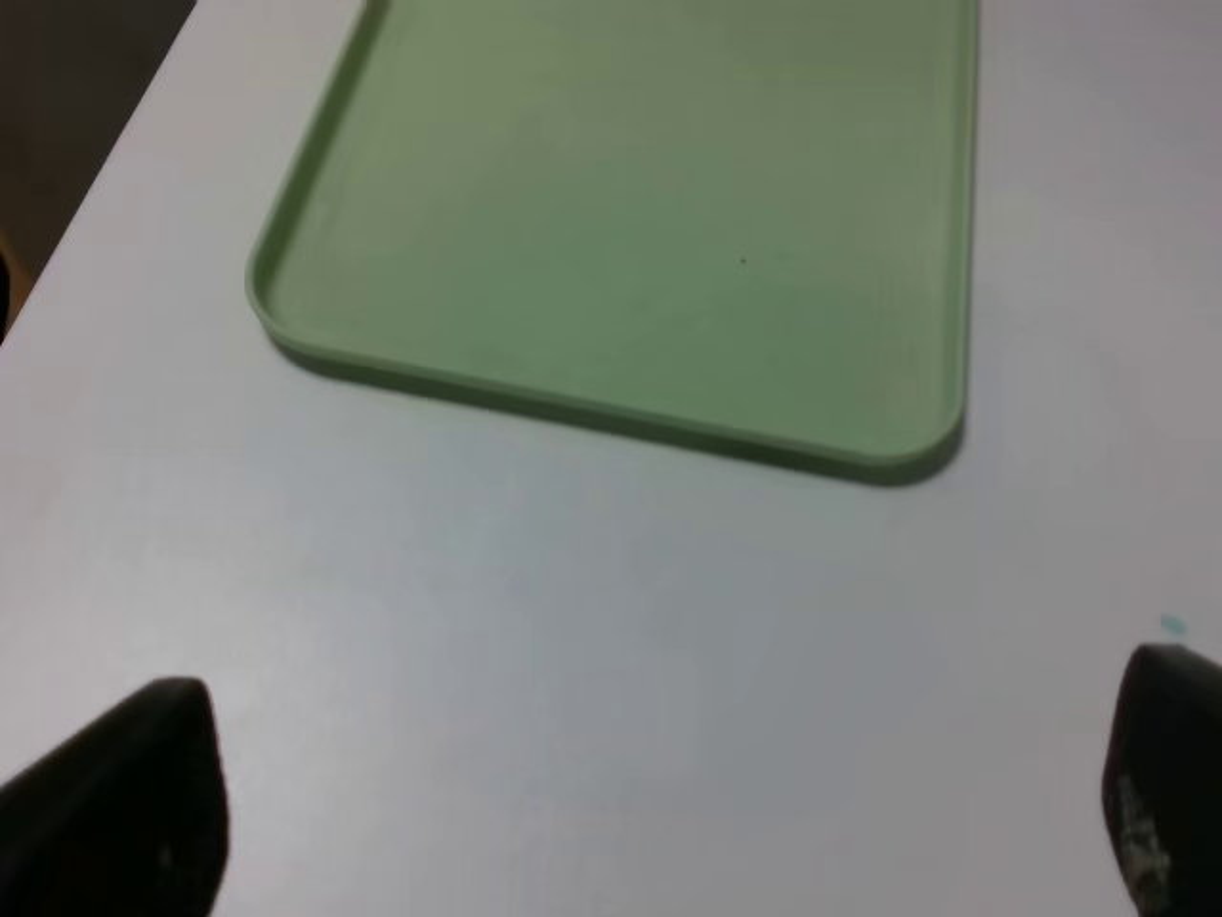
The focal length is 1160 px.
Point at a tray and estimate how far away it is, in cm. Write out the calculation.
Position in the image: (676, 220)
Edge pixels: (269, 219), (968, 240)
Apparent size = sqrt((968 - 269)**2 + (240 - 219)**2) = 699 px
Real size ~ 27.5 cm
Distance = focal length * real size / apparent size = 1160 * 27.5 / 699 = 45.6 cm
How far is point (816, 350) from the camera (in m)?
0.439
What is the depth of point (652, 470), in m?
0.409
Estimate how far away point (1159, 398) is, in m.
0.443
